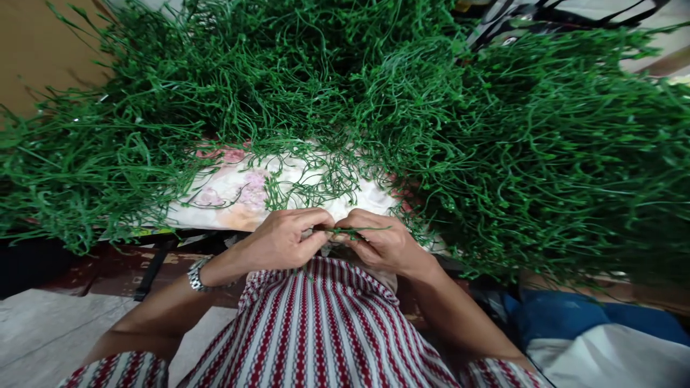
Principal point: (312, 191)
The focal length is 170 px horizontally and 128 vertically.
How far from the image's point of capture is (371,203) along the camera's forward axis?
29.5cm

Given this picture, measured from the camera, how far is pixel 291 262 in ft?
0.512

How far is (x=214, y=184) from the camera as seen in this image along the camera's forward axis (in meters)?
0.304

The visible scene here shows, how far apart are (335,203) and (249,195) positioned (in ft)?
0.496

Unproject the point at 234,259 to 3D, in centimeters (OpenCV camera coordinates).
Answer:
(-7.8, 9.0, 17.0)

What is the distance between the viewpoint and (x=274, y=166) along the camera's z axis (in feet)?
1.062

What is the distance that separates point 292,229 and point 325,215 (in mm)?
38

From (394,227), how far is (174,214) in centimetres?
33.1

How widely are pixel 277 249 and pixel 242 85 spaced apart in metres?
0.328

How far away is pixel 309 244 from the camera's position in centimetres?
16.8

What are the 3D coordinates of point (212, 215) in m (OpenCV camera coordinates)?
(-0.167, 0.053, 0.282)

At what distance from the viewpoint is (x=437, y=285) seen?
0.604 feet

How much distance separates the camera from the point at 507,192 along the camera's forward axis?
21.5cm

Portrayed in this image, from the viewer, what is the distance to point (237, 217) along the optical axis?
0.917 ft

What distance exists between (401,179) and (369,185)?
56 mm

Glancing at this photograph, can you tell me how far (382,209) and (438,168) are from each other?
0.373 ft

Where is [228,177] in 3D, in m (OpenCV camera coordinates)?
(-0.154, -0.032, 0.310)

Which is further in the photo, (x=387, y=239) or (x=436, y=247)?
(x=436, y=247)

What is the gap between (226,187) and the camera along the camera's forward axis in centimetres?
30.2
